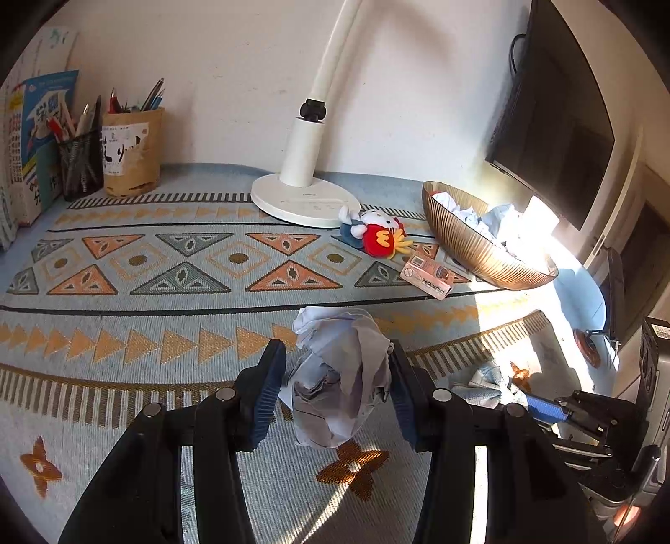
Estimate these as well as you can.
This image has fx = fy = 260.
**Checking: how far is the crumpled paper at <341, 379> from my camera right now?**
~0.086 m

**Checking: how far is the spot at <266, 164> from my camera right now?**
~0.401 m

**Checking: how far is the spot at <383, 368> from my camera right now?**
~0.090 m

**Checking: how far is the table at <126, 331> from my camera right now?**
~0.136 m

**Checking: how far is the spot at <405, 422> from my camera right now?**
~0.076 m

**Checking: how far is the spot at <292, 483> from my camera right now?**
~0.103 m

